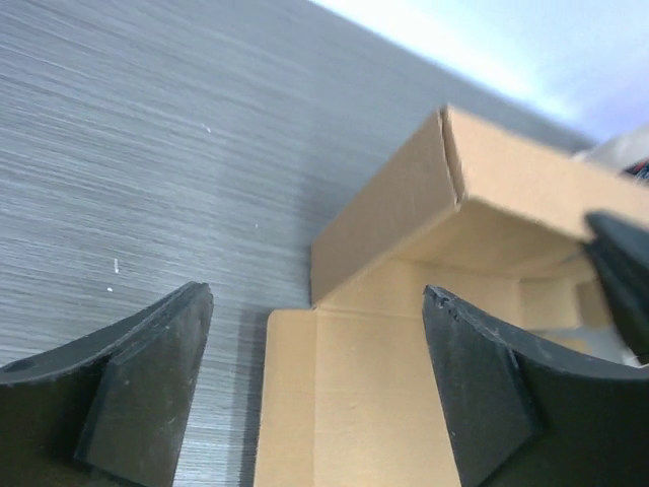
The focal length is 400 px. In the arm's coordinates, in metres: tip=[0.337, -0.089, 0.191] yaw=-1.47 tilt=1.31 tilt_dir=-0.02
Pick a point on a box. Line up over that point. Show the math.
Box: pixel (357, 385)
Where the gripper would land: (219, 356)
Gap right in the image ≈ 0.117 m
Gap up in the image ≈ -0.017 m
Image right, in the arm's axes = (cos(yaw), sin(yaw)) = (cos(-1.47), sin(-1.47)) = (0.101, -0.995)
Image up, in the arm's axes = (-sin(yaw), cos(yaw)) = (0.995, 0.101)
Move = gap right * image right + gap up * image up = 0.117 * (0.101, -0.995) + (-0.017) * (0.995, 0.101) = (-0.005, -0.118) m
Target = tip + move = (0.337, -0.089) + (-0.005, -0.118) = (0.332, -0.207) m
Length of the move = sqrt((-0.005)^2 + (-0.118)^2) = 0.118 m
Already lined up (within 0.02 m)? 0.118 >= 0.02, so no
